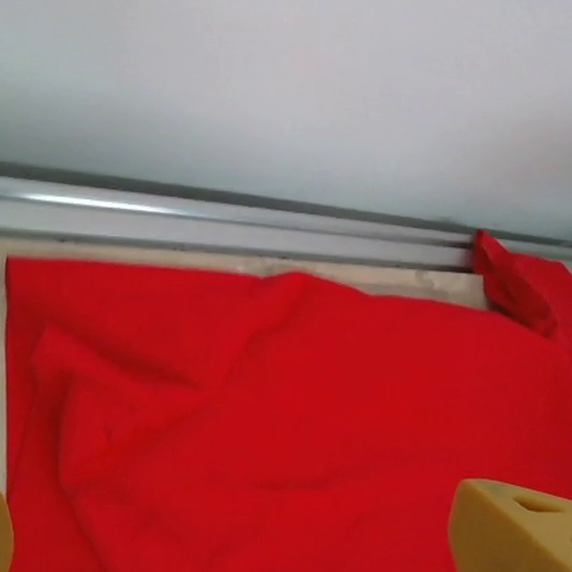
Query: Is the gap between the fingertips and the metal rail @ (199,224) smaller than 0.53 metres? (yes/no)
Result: Yes
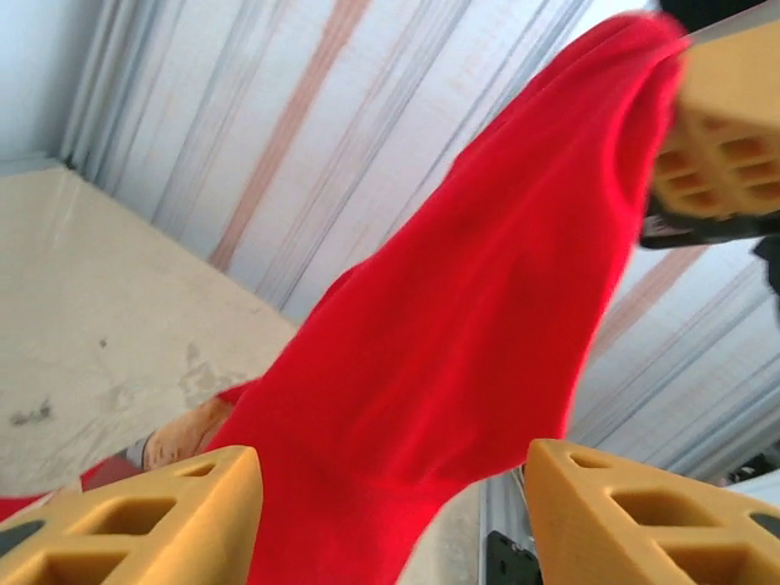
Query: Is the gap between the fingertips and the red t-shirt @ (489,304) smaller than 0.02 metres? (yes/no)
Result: No
